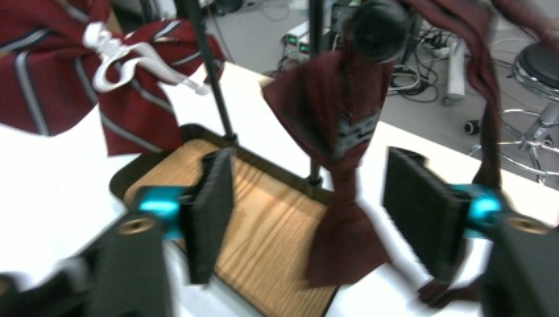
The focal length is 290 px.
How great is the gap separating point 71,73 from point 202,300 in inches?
7.19

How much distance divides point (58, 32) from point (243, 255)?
0.19 m

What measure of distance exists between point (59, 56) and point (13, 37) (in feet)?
0.07

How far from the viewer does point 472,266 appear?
210mm

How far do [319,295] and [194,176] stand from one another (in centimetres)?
14.9

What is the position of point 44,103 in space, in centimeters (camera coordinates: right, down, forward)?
(-16.3, -3.8, 19.7)

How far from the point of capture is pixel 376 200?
0.821ft

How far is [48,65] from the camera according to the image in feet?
0.60

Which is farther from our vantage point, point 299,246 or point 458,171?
point 458,171

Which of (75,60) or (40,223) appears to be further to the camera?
(40,223)

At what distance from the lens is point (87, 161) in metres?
0.30

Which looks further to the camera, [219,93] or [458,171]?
[458,171]

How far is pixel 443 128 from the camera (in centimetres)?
125.0

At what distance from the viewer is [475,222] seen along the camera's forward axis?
0.07m

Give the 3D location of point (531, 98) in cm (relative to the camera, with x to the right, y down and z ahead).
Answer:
(120.8, -28.8, 135.3)

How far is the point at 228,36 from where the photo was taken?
6.436ft

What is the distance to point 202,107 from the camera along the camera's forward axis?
35.0cm
